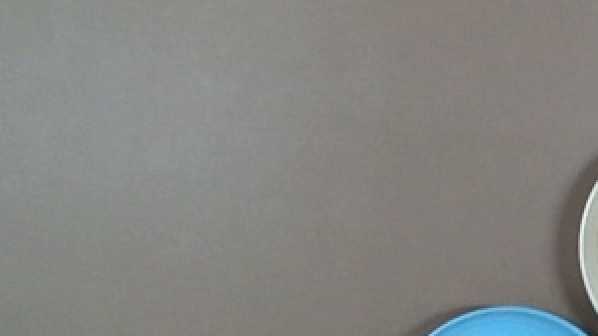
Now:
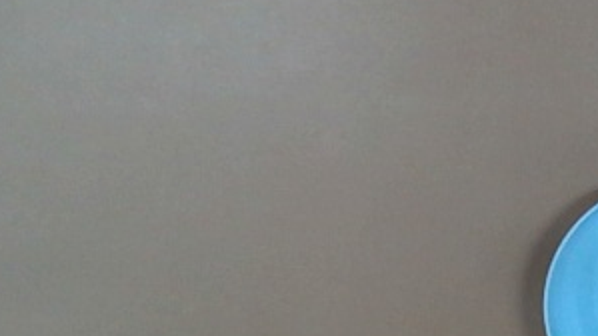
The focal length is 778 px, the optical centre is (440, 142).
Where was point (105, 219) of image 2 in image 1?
out of view
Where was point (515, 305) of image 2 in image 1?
out of view
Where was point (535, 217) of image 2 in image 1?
[382, 334]
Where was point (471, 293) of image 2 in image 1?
out of view
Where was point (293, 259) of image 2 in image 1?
out of view
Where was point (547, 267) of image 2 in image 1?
out of view
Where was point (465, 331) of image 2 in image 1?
out of view
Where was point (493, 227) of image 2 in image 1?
out of view
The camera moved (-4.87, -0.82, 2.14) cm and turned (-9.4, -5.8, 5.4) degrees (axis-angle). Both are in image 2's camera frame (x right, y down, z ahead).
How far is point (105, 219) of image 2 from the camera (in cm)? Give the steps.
In image 1: out of view, so can't triangulate
Depth by eye: about 63.2 cm
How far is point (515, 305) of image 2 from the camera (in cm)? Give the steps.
In image 1: out of view, so can't triangulate
Depth by eye: about 63.3 cm
